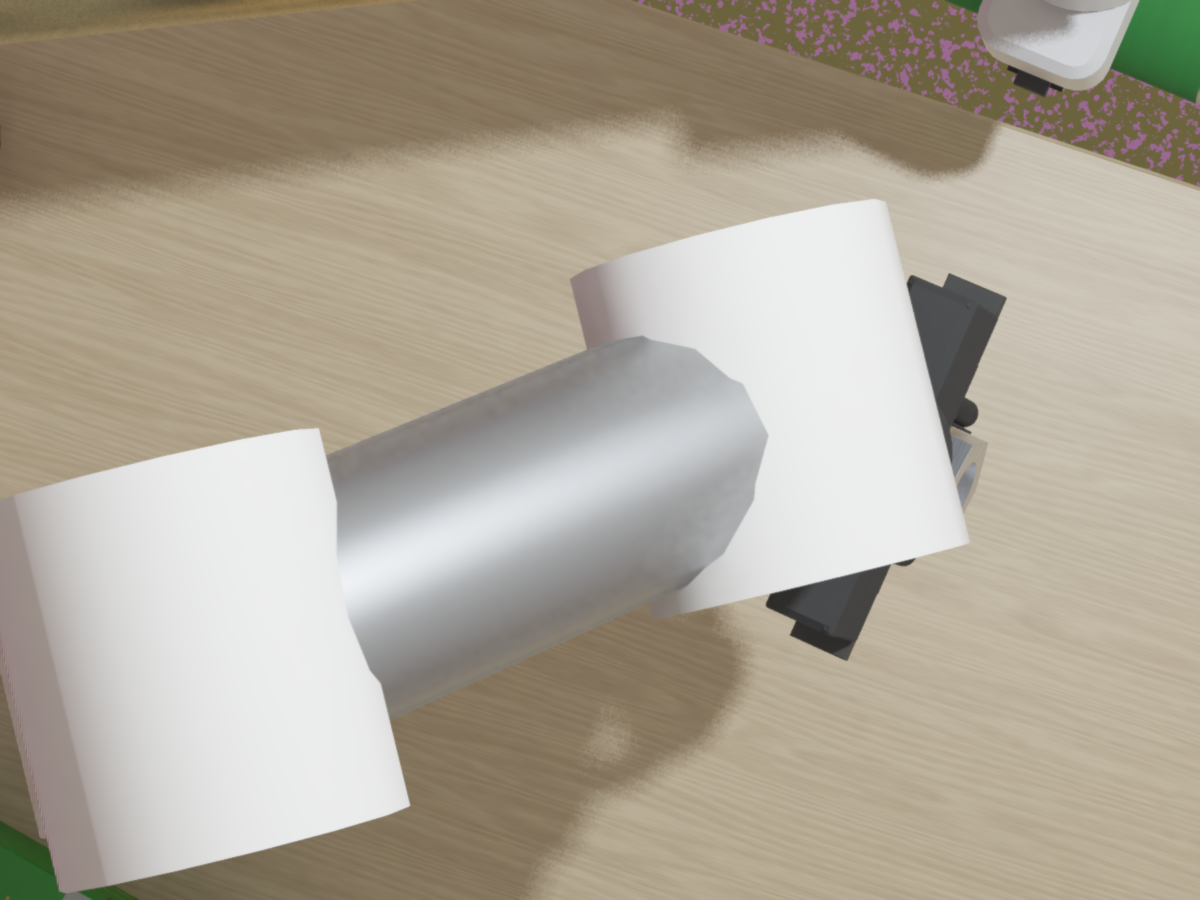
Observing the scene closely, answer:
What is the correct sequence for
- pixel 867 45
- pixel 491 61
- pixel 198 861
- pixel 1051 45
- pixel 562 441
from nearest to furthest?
pixel 198 861
pixel 562 441
pixel 1051 45
pixel 491 61
pixel 867 45

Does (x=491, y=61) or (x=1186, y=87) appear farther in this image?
(x=491, y=61)

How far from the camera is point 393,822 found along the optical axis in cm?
175.3

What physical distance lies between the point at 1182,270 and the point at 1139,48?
0.158 meters

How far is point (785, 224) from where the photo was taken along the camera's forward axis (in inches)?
45.79

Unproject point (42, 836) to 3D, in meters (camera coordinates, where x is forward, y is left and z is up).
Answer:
(1.601, 0.217, -0.150)

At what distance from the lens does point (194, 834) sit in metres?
1.043

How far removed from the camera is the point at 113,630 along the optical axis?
104.6cm

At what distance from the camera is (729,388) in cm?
115.7

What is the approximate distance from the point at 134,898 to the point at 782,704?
11.31 inches

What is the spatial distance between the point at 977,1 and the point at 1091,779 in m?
0.341

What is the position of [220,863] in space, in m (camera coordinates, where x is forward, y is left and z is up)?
(1.752, 0.162, -0.176)

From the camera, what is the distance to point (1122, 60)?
1.641 m

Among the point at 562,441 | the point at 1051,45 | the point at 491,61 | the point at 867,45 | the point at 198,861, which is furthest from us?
the point at 867,45

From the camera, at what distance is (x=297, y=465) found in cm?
107.0

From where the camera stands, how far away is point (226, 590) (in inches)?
41.29

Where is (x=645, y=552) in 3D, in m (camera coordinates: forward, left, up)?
(1.138, -0.013, -0.028)

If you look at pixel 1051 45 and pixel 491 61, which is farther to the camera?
pixel 491 61

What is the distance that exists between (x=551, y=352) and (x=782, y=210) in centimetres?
11.6

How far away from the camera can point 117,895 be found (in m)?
1.726

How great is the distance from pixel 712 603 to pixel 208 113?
0.655 metres

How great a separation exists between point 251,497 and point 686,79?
0.740 meters

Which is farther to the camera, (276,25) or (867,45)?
(867,45)
